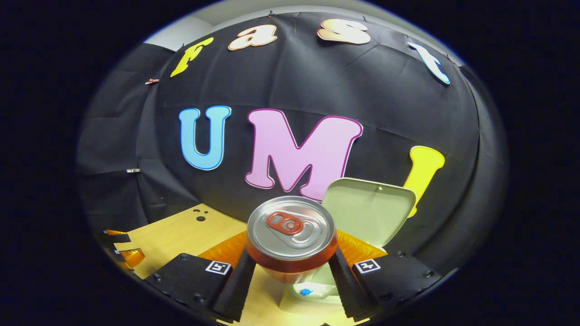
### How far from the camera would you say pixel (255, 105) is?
I'd say 42.5 centimetres.

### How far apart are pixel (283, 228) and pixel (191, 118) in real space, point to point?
About 64.5 centimetres, straight-line.

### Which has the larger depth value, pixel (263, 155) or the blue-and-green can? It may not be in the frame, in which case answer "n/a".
n/a

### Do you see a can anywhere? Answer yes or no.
yes

